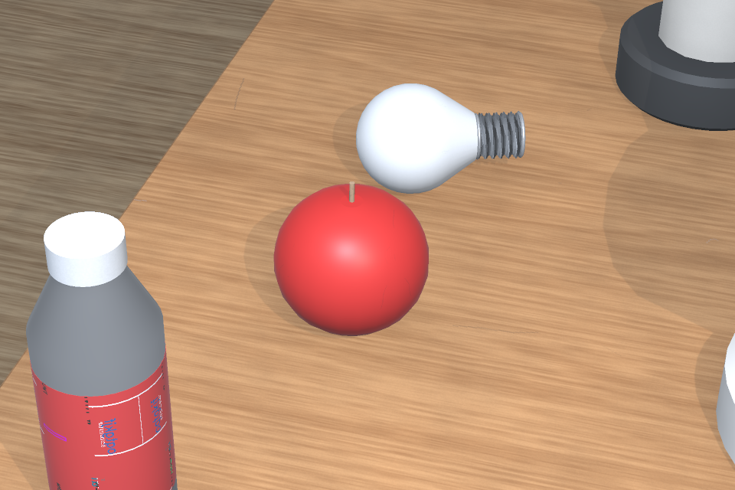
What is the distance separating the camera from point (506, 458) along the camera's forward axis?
697 mm

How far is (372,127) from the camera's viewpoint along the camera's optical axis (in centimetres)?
83.1

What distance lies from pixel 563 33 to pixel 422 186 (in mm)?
222

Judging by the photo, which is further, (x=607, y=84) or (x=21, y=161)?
(x=21, y=161)

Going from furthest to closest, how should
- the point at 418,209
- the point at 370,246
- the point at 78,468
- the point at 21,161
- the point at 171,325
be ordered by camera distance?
the point at 21,161 > the point at 418,209 > the point at 171,325 > the point at 370,246 > the point at 78,468

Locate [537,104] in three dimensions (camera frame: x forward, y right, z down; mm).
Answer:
(939, 101, -83)

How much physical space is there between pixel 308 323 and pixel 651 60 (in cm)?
29.0

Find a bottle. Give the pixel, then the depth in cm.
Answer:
[99, 364], 59.4 cm

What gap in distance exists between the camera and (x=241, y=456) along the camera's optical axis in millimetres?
696

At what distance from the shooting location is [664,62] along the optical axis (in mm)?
911

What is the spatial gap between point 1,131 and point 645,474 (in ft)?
5.948

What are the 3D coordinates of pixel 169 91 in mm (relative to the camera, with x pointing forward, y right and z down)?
(2453, -307, -238)

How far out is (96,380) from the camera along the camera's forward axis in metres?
0.598

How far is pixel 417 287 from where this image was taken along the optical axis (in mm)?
742

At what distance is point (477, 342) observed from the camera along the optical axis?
761mm

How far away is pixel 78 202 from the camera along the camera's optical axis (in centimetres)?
220.8

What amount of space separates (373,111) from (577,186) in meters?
0.124

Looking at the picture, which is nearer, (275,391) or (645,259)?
(275,391)
